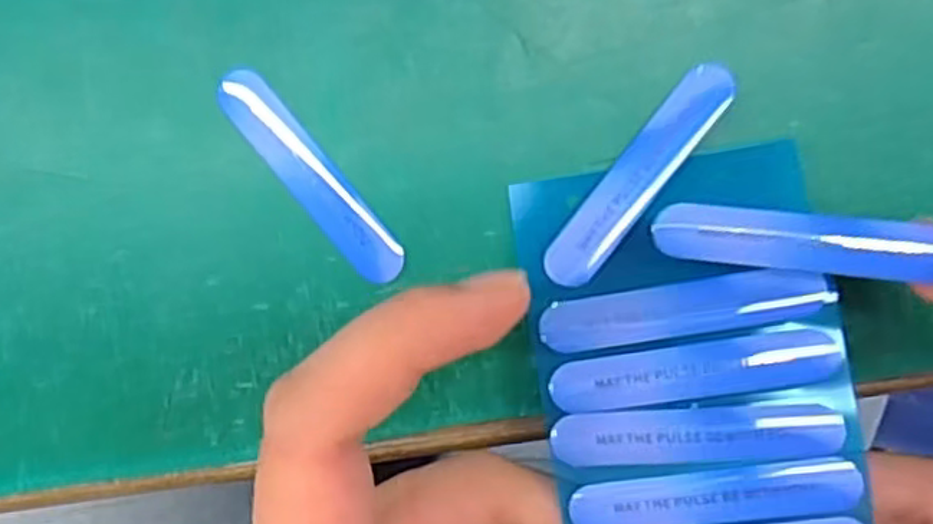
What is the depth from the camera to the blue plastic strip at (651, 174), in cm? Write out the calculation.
Edges: (725, 67), (553, 283)
Physical span across the line of sight ≈ 5.4 cm
Span in pixels = √((725 − 553)² + (283 − 67)²) = 276 px
Focal length ≈ 870 px
Depth = focal length × physical span ÷ span in pixels = 870 × 5.4 ÷ 276 = 17.0 cm
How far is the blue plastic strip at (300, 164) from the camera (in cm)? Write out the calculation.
Edges: (226, 75), (394, 279)
Physical span across the line of sight ≈ 5.2 cm
Span in pixels = √((394 − 226)² + (279 − 75)²) = 264 px
Depth = focal length × physical span ÷ span in pixels = 870 × 5.2 ÷ 264 = 17.1 cm
